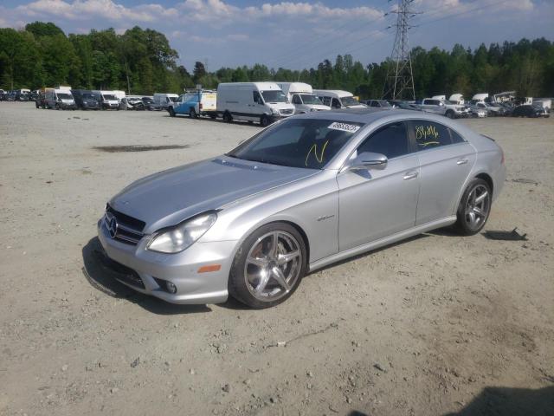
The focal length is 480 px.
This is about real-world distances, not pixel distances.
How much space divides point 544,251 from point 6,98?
82705 mm

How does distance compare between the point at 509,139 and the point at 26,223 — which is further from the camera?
the point at 509,139

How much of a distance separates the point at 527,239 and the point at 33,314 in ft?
16.9

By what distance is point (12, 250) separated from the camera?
16.5 feet

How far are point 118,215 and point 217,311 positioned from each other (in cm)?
115

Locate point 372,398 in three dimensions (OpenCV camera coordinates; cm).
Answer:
(56, 110, 280)

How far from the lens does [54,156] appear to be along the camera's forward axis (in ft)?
40.6

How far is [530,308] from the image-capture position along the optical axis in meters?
3.89

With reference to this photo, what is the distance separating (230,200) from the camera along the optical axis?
147 inches

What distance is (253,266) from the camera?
379cm

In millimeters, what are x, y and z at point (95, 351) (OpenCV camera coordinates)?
(-1217, 962, 3242)

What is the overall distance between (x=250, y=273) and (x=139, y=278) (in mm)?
841

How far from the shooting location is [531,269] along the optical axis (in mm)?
4676

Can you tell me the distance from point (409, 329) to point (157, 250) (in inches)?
76.5

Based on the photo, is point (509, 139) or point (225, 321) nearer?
point (225, 321)

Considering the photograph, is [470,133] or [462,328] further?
[470,133]

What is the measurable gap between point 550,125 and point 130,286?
3548 cm

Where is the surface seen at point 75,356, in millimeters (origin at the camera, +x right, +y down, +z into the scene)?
(-1323, 976, 3176)

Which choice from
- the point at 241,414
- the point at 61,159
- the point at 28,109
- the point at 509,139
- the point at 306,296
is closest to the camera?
the point at 241,414

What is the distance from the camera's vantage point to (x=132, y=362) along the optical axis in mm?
3121

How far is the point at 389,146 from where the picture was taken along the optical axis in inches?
188

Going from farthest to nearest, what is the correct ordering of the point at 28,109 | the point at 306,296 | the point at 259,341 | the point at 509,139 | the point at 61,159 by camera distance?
the point at 28,109, the point at 509,139, the point at 61,159, the point at 306,296, the point at 259,341

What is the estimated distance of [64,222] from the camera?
6.07 m
